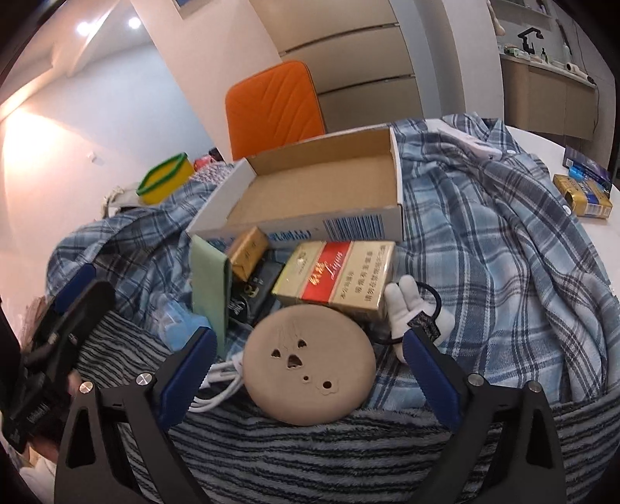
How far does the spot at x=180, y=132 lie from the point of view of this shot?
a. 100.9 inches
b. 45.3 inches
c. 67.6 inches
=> a
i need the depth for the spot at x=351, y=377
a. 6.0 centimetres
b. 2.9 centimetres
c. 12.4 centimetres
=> c
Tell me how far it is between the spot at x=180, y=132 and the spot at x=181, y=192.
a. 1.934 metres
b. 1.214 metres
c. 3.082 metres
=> c
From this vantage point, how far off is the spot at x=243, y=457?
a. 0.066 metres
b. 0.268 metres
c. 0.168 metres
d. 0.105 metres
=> d
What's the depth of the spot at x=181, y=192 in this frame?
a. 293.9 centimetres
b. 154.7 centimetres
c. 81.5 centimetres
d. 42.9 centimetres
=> d
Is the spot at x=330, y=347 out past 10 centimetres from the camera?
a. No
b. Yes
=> b
